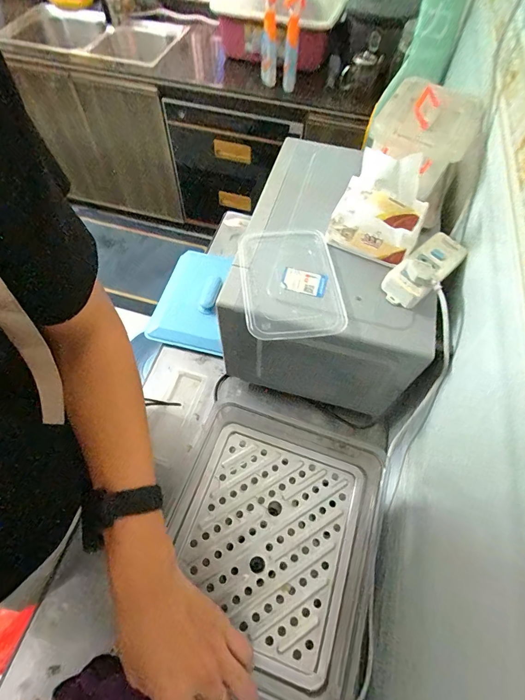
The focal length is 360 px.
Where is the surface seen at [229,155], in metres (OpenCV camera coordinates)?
(-0.141, -0.820, 1.517)

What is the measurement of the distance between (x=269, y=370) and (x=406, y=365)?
0.244m

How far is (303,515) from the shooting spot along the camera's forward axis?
0.517 m

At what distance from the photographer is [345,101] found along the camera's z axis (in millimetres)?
1212

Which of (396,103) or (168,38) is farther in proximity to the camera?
(168,38)

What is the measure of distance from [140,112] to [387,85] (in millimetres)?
1021

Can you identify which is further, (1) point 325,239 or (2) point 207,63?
(2) point 207,63

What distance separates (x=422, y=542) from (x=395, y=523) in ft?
0.157

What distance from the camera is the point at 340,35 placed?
3.841ft

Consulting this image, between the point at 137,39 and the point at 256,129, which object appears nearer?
the point at 256,129

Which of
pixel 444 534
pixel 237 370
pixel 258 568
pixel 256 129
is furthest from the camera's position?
pixel 256 129

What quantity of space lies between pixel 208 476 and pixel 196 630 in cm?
23.6

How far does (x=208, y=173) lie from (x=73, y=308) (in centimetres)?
153.3

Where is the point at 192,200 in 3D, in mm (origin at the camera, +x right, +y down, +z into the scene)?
(-357, -760, 1825)

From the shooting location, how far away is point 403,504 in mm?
604

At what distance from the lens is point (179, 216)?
1931 millimetres

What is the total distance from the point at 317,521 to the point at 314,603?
0.319 ft

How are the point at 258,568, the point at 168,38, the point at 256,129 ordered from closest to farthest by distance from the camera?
the point at 258,568 < the point at 256,129 < the point at 168,38

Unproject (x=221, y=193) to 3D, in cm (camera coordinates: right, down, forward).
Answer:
(-19.8, -75.8, 174.1)

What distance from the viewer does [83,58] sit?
144.6 cm

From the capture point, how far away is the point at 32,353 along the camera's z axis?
338 millimetres

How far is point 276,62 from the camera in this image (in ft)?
3.964

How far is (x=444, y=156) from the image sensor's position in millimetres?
540
